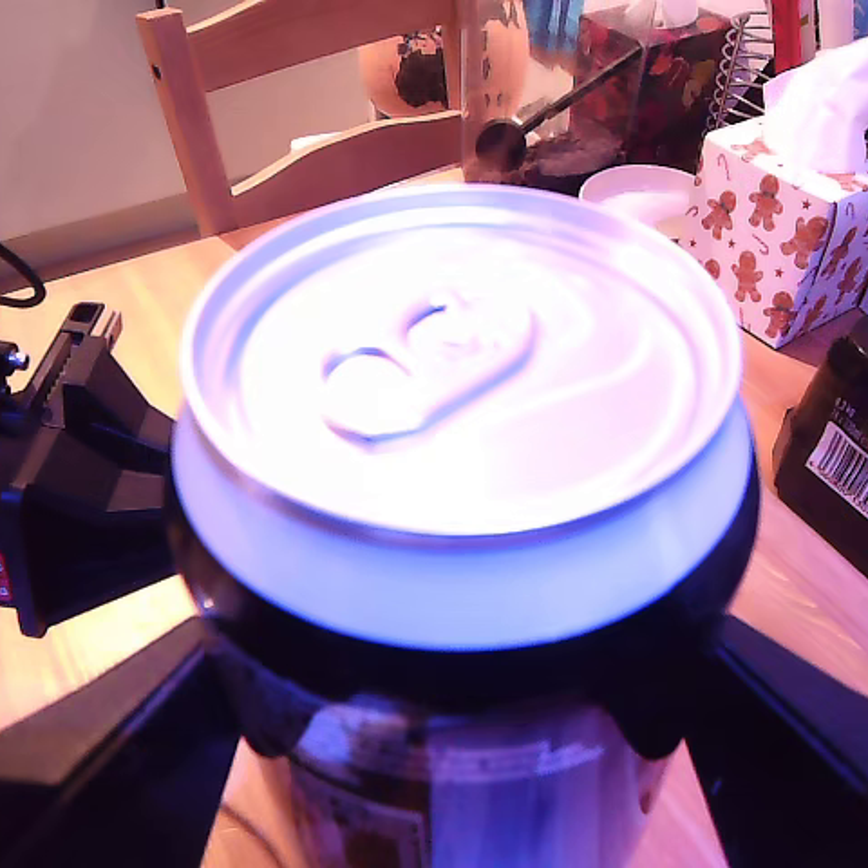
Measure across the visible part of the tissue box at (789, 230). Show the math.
Physical size ≈ 12.3 cm
Opposite edges: (759, 338), (806, 171)
Size in the image = √((806 − 759)² + (338 − 171)²) = 173 px
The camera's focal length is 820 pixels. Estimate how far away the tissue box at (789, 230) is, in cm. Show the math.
Distance from the camera = focal length × physical size / size in the image = 820 × 12.3 / 173 = 58.3 cm
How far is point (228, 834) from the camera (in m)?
0.37
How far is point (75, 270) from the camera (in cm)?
201.5
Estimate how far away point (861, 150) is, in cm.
55.0
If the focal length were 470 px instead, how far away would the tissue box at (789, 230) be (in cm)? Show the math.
Distance from the camera = focal length × physical size / size in the image = 470 × 12.3 / 173 = 33.4 cm
